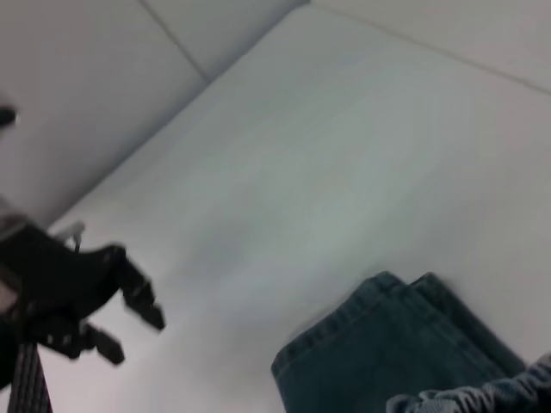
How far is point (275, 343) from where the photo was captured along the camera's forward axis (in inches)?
18.94

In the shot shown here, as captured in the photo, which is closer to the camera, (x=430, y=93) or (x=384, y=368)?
(x=384, y=368)

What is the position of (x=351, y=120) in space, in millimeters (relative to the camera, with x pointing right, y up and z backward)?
(81, 101, -601)

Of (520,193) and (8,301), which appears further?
(520,193)

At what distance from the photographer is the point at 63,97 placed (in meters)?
0.711

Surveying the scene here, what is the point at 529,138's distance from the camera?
0.471 m

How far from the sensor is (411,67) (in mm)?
602

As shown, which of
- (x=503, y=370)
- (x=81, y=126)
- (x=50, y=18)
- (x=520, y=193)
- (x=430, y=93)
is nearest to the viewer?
(x=503, y=370)

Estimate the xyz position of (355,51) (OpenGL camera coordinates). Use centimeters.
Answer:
(9.6, 20.1, -67.1)

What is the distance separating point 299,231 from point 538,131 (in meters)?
0.242

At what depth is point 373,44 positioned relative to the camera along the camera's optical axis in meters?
0.662

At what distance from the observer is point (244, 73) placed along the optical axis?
773 millimetres

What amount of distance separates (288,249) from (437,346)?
0.192 meters

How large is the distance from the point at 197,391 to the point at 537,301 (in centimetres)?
30.6

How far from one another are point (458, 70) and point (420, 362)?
32.4 cm

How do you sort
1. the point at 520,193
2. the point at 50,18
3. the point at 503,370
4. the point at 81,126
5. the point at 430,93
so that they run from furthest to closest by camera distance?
1. the point at 81,126
2. the point at 50,18
3. the point at 430,93
4. the point at 520,193
5. the point at 503,370

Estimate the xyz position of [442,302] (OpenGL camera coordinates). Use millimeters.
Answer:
(127, -75, -414)

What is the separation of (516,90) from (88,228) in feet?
1.855

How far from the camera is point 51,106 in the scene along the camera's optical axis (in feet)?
2.324

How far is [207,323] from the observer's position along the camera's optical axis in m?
0.534

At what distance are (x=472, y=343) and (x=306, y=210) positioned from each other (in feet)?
0.742

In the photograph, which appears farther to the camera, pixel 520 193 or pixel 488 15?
pixel 488 15

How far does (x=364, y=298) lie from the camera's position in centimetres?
41.9
